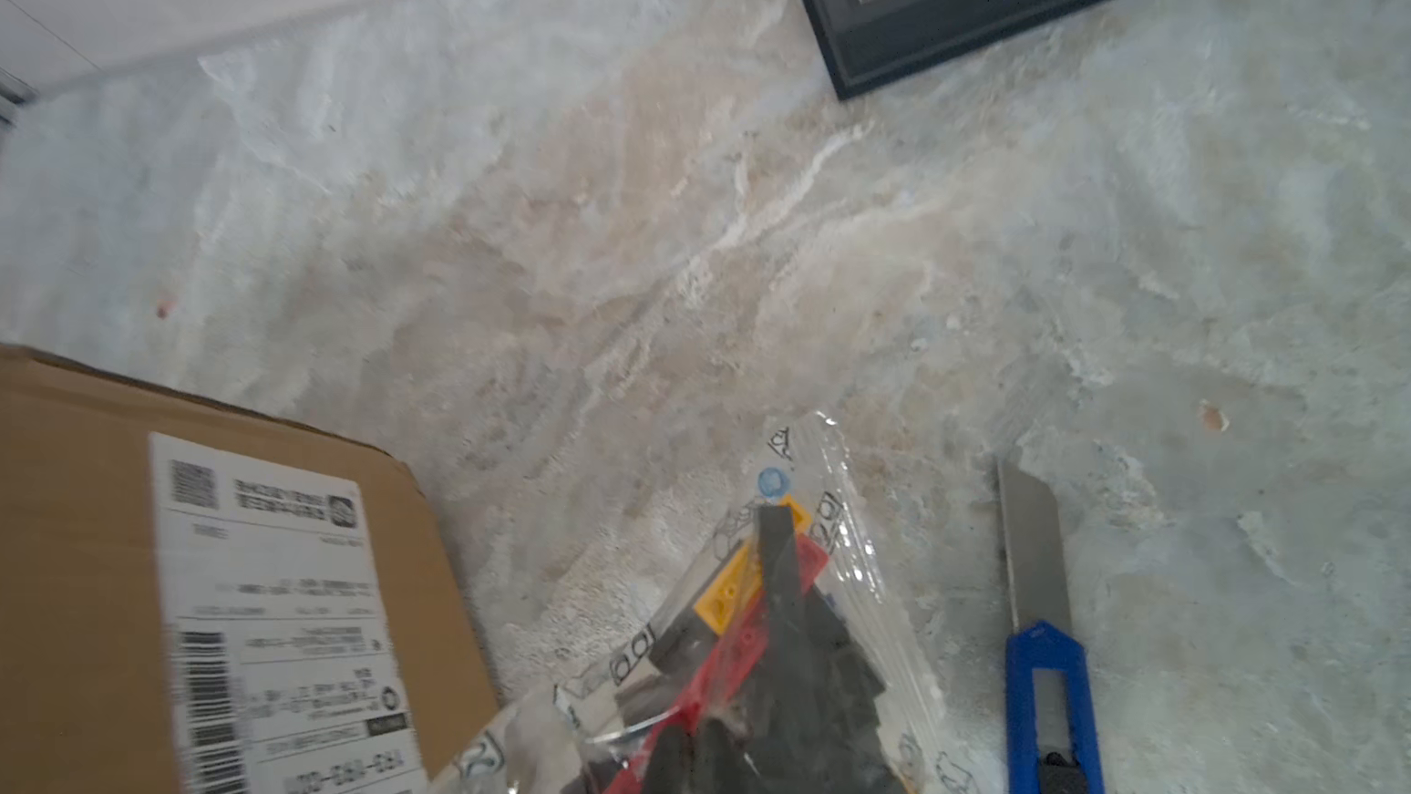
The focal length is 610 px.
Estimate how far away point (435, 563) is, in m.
0.26
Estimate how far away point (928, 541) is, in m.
0.24
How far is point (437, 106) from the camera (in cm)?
37.6
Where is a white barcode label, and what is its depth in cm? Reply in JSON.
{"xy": [272, 650], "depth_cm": 17.5}
